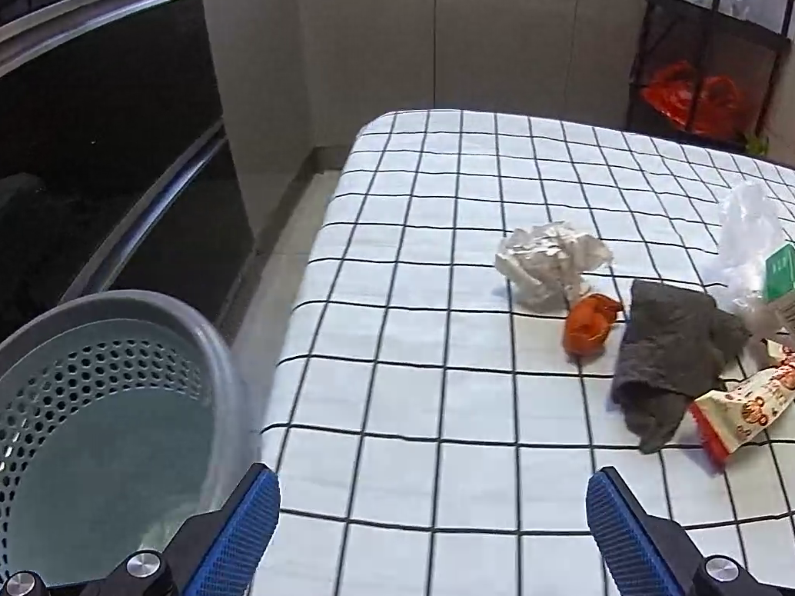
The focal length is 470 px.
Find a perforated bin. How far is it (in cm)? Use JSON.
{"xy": [102, 427], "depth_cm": 32.2}
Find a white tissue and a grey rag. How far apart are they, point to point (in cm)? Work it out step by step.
White tissue: pixel (547, 260), depth ≈ 27.1 cm
Grey rag: pixel (679, 343), depth ≈ 23.8 cm
Gap in the image plane ≈ 8.5 cm
Depth gap = 27.1 - 23.8 = 3.3 cm
Distance = √(gap in the image plane² + depth gap²) = √(8.5² + 3.3²) = 9.1 cm
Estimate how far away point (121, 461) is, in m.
0.34
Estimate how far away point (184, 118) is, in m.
0.58
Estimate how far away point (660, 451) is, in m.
0.23
